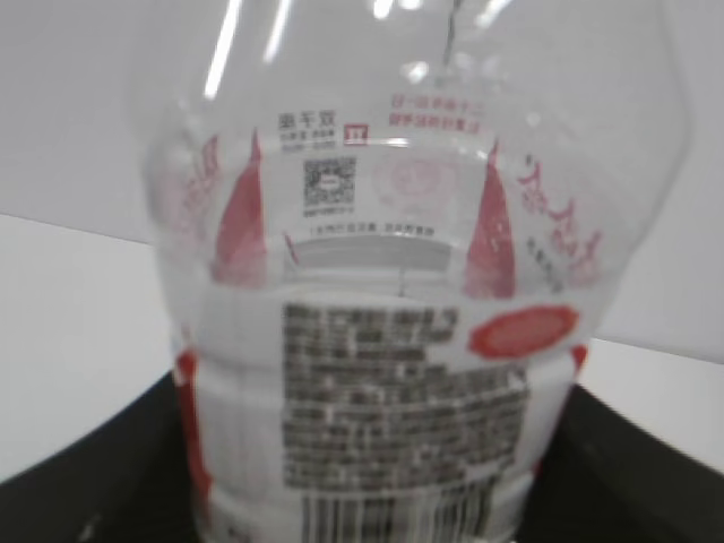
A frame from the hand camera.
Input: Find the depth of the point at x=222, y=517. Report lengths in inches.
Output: 3.0 inches.
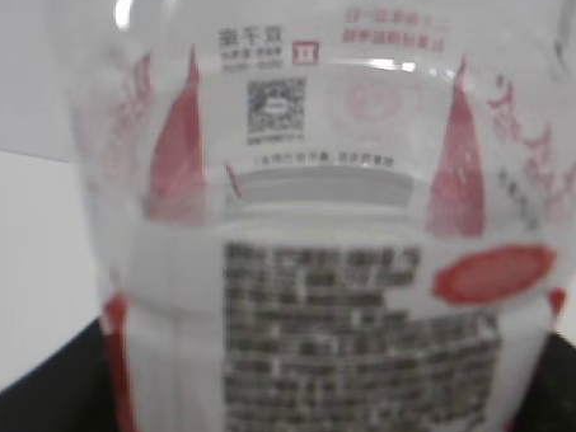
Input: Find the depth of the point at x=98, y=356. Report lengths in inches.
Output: 3.5 inches.
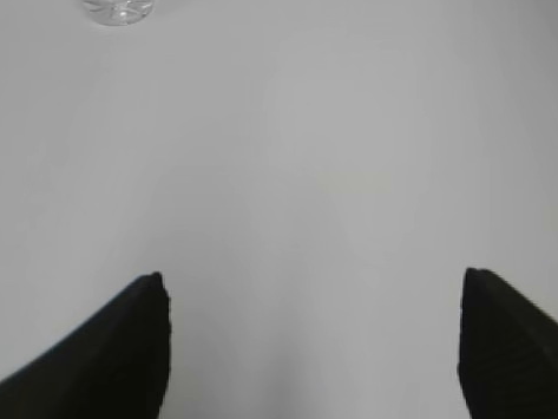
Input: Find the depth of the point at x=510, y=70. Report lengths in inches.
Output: 18.0 inches.
